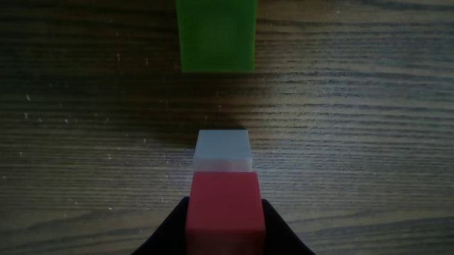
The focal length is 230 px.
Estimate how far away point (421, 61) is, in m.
0.106
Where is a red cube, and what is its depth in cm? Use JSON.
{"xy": [225, 205], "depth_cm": 7.8}
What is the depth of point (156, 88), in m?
0.113
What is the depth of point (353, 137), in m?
0.124
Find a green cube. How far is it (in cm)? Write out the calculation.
Location: (216, 32)
Edges: (179, 36), (254, 36)
Span in pixels = 254 − 179 = 75 px
Actual span ≈ 2.5 cm
Depth = focal length × actual span ÷ span in pixels = 230 × 2.5 ÷ 75 = 7.7 cm
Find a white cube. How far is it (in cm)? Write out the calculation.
Location: (223, 150)
Edges: (195, 150), (250, 150)
Span in pixels = 250 − 195 = 55 px
Actual span ≈ 2.4 cm
Depth = focal length × actual span ÷ span in pixels = 230 × 2.4 ÷ 55 = 10.0 cm
